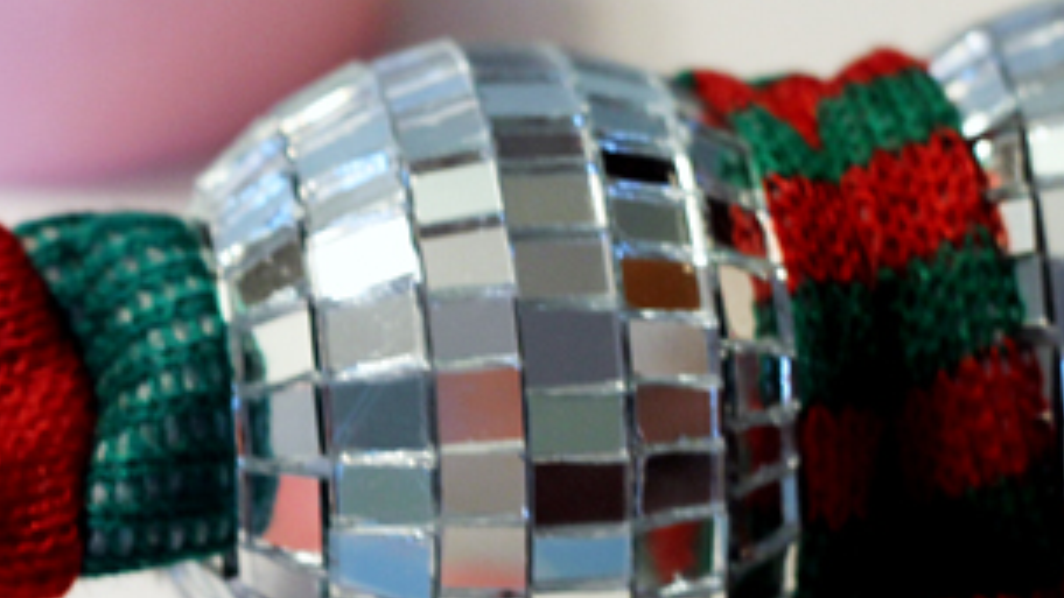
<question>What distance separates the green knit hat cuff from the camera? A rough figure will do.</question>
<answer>37 cm</answer>
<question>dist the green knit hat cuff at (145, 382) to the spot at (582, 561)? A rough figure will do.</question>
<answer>5 cm</answer>
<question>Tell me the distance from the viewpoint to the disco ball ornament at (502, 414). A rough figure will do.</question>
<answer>36 cm</answer>
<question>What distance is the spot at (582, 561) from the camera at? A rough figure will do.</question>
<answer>36 cm</answer>
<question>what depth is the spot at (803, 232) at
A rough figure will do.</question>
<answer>38 cm</answer>
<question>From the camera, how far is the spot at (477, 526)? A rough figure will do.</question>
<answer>36 cm</answer>
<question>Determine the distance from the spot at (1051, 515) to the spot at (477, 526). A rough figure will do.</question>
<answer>7 cm</answer>
